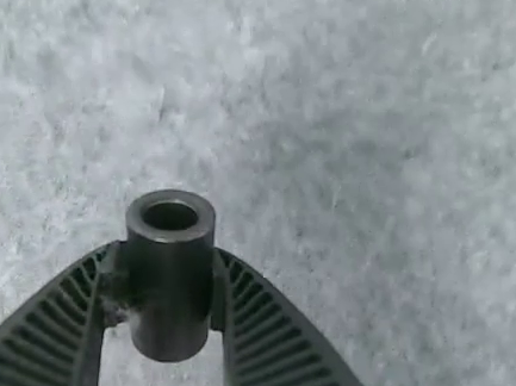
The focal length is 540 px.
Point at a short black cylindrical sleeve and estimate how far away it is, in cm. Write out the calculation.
Position in the image: (169, 293)
Endpoints: (129, 274), (211, 277)
Size in the image = √((211 - 129)² + (277 - 274)²) = 82 px
Real size ≈ 1.7 cm
Distance from the camera = focal length · real size / size in the image = 540 · 1.7 / 82 = 11.2 cm
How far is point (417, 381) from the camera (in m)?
0.209
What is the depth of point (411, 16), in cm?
24.8
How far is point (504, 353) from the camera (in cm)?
20.8
